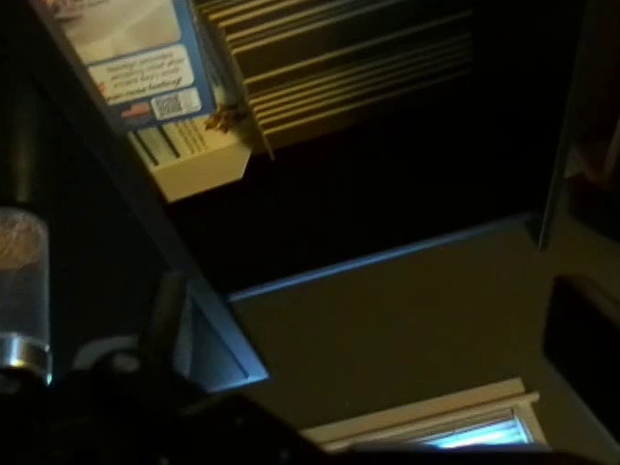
How much distance separates the camera from the spice-filled shaker? about 307 mm
Say the depth of pixel (179,101). about 369 mm
From the camera's point of view, which is nearer: pixel (469,61) or pixel (53,79)? pixel (53,79)
